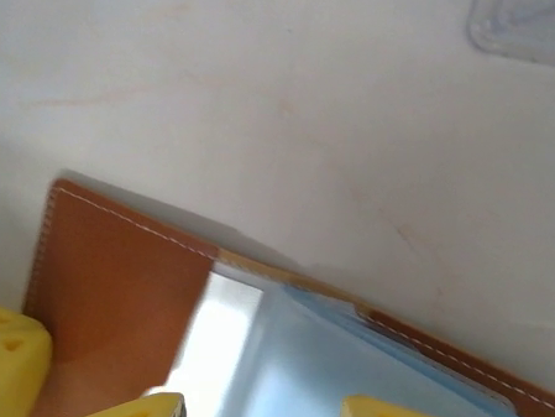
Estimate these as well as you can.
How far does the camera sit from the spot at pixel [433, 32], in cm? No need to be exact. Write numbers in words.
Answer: twelve centimetres
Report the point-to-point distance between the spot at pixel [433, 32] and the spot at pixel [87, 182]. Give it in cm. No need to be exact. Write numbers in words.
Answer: ten centimetres
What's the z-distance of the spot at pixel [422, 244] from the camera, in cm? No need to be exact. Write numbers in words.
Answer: twelve centimetres
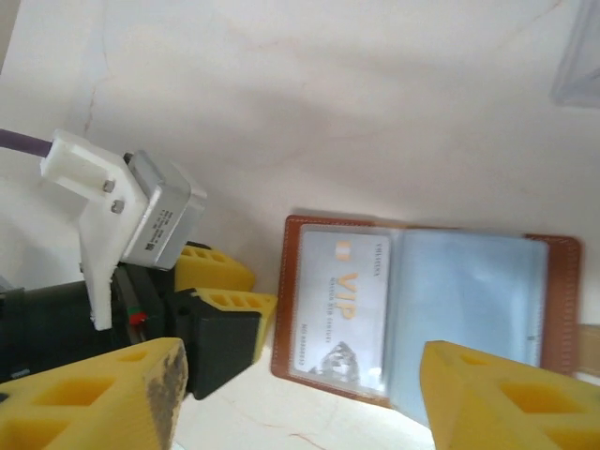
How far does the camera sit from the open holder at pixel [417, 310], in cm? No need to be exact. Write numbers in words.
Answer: twenty centimetres
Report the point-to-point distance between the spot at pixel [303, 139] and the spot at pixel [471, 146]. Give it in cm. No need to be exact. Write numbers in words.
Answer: ten centimetres
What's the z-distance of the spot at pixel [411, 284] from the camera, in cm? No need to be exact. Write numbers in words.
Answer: twenty centimetres
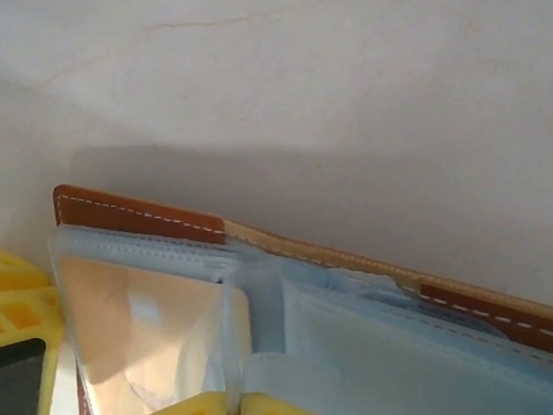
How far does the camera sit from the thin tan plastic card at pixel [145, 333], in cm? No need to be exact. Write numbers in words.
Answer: thirteen centimetres
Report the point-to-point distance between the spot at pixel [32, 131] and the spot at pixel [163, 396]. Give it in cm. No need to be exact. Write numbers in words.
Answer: nine centimetres
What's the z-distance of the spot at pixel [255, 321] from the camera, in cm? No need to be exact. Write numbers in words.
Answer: twelve centimetres
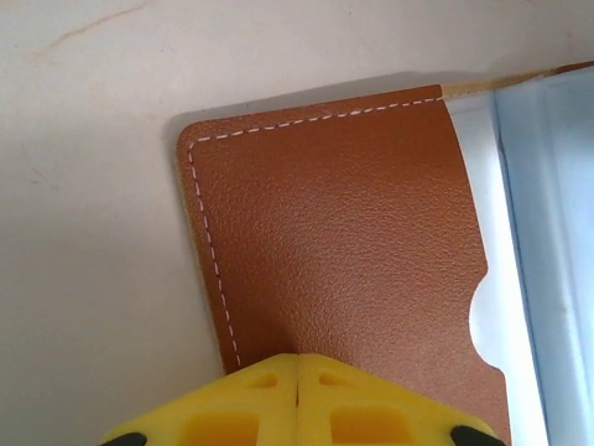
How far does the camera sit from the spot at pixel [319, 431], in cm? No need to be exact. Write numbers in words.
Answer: six centimetres
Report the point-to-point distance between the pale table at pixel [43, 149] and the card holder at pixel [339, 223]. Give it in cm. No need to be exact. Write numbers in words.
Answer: six centimetres
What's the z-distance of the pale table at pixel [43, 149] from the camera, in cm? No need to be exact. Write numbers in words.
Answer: eight centimetres
